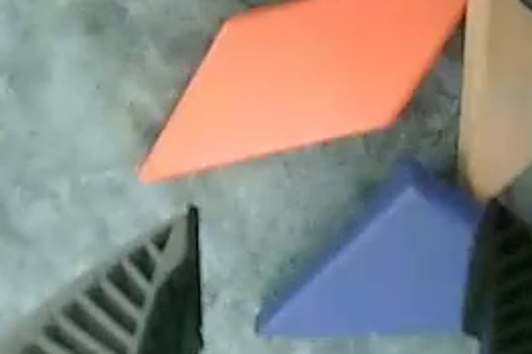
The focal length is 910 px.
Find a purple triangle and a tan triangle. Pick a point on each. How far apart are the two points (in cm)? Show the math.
Purple triangle: at (391, 278), depth: about 17.0 cm
Tan triangle: at (530, 90), depth: about 16.1 cm
Gap in the image plane: about 4.2 cm
Depth gap = 17.0 - 16.1 = 0.9 cm
Total distance = sqrt(gap in the image plane^2 + depth gap^2) = sqrt(4.2^2 + 0.9^2) = 4.3 cm
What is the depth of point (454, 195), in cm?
16.4
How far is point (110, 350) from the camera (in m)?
0.098
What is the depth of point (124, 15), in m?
0.177
